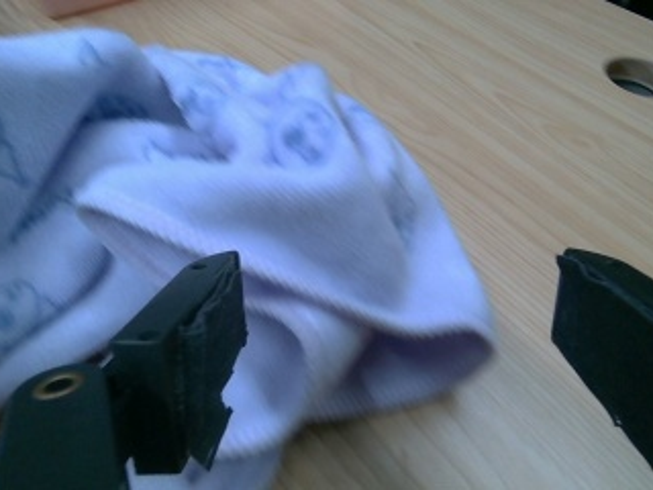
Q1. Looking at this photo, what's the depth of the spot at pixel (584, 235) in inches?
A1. 8.0 inches

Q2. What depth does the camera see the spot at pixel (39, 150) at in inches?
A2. 6.1 inches

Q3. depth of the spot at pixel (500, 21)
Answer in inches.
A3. 13.0 inches

